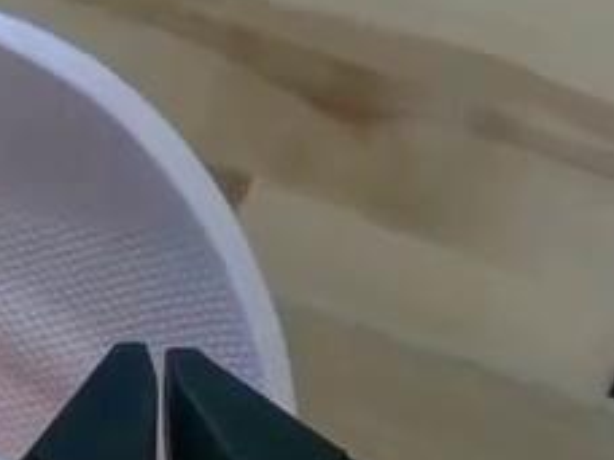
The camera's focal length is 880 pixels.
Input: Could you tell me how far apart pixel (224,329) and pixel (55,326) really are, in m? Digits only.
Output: 0.024
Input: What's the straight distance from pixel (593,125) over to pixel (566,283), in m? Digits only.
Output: 0.047
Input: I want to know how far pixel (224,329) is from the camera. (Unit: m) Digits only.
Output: 0.112
